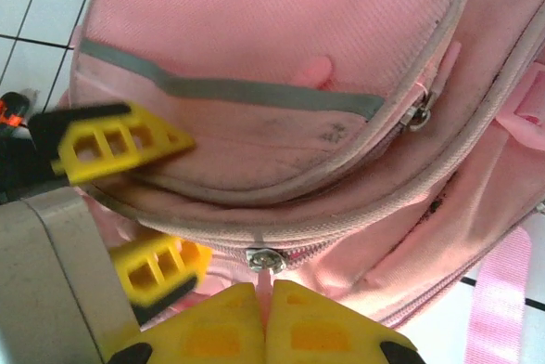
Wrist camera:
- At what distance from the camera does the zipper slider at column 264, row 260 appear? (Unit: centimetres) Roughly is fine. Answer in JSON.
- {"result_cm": 12}
